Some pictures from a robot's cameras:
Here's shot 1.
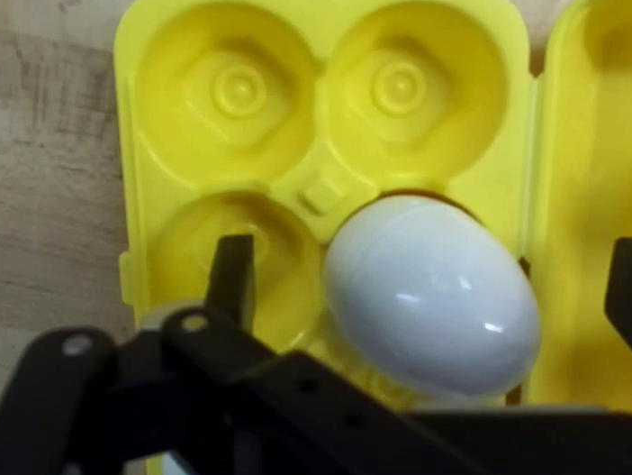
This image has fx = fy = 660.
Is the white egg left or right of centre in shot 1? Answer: right
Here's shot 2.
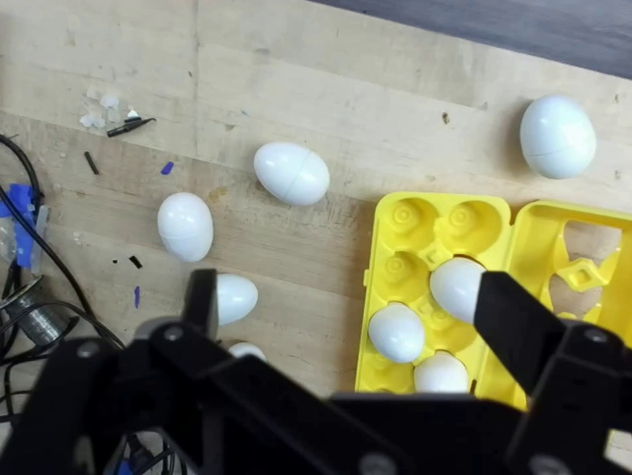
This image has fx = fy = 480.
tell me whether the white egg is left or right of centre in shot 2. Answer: left
